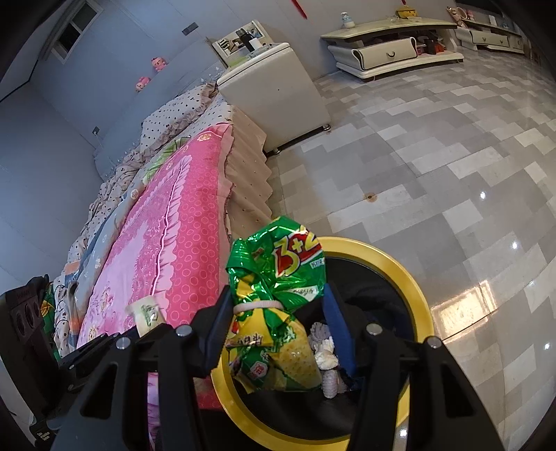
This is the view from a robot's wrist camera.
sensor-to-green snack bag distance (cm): 12.0
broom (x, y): Not in frame.
